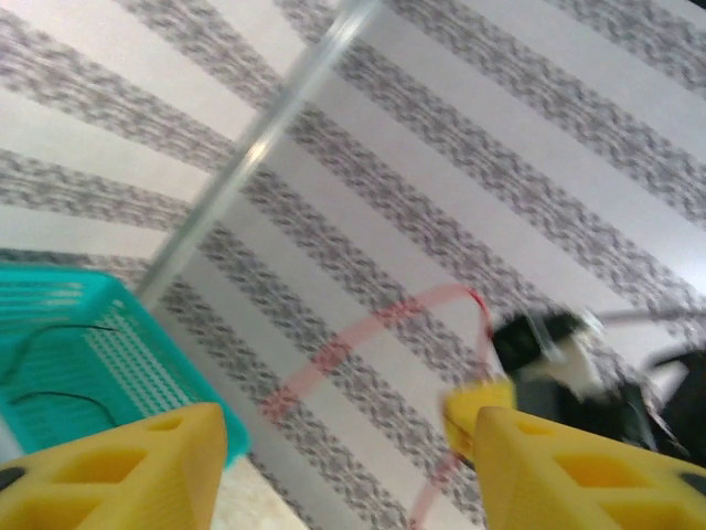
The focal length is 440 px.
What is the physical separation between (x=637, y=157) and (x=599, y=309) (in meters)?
0.22

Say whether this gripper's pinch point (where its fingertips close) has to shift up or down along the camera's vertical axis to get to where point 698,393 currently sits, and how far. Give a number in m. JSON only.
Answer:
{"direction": "down", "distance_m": 0.044}

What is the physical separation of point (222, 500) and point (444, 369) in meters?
0.38

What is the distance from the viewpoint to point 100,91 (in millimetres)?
506

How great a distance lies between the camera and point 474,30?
675 mm

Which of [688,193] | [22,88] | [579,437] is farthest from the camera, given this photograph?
[688,193]

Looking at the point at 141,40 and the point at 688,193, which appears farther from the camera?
the point at 688,193

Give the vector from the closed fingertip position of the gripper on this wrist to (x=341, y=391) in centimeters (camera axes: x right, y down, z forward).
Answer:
(-0.8, 17.3, 64.1)

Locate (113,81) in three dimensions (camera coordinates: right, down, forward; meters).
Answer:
(-0.276, -0.222, 0.509)

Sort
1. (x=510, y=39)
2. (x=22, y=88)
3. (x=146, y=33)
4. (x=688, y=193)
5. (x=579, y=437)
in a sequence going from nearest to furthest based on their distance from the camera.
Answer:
(x=579, y=437), (x=22, y=88), (x=146, y=33), (x=688, y=193), (x=510, y=39)

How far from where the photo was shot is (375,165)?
2.365 ft

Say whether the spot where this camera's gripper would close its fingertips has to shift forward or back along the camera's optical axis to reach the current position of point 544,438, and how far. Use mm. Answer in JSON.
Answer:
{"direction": "back", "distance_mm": 18}

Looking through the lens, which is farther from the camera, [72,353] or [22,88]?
[72,353]

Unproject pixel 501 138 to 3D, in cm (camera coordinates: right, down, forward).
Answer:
(23.9, -19.9, 66.3)

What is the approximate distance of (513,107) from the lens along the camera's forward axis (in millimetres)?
659

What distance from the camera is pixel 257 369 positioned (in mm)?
780

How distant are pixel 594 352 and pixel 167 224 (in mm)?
722

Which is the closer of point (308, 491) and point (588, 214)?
point (588, 214)

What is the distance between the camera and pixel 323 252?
2.449ft

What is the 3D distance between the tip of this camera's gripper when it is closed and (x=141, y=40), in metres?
0.56

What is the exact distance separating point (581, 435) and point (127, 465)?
7.9cm

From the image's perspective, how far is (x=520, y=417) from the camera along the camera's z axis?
0.08m

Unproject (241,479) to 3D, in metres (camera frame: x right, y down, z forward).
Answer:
(-0.160, 0.322, 0.658)

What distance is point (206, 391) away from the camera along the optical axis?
0.60 m

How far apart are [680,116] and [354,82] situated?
0.48 metres

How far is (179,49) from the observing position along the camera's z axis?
0.54 metres

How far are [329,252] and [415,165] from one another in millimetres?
202
